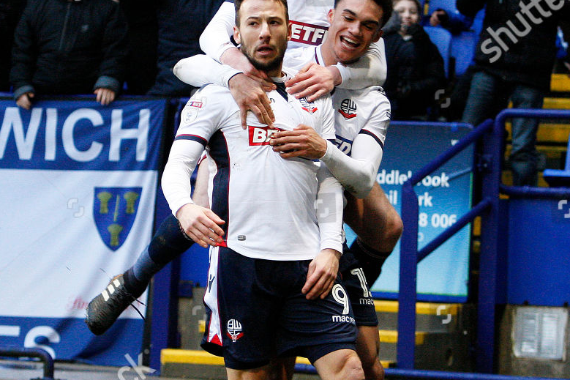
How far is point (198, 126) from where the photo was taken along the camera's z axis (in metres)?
5.53

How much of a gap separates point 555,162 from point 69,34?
4.04 meters

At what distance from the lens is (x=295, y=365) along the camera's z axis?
867 cm

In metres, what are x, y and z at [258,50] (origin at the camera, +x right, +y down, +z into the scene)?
(-0.11, -0.58, 5.56)

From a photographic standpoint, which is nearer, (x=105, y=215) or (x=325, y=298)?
(x=325, y=298)

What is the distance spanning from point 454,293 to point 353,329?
4.22m

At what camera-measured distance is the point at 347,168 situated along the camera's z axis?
5.59 meters

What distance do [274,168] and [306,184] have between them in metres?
0.15

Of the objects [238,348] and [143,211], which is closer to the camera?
[238,348]

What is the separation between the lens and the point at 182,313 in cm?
981

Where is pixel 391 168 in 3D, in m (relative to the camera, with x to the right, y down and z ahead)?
(0.78, -0.16, 9.72)

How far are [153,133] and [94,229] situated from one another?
2.62 feet

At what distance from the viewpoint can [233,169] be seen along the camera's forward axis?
216 inches

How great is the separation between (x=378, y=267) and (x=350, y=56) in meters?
1.12

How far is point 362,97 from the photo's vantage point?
6.08 meters

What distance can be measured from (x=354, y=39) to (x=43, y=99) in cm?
439

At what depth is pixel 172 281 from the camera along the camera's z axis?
970 centimetres

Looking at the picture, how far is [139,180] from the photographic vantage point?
9.51 meters

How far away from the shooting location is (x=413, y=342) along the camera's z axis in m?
8.85

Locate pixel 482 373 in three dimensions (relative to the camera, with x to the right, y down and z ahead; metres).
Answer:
(1.43, 1.33, 9.66)
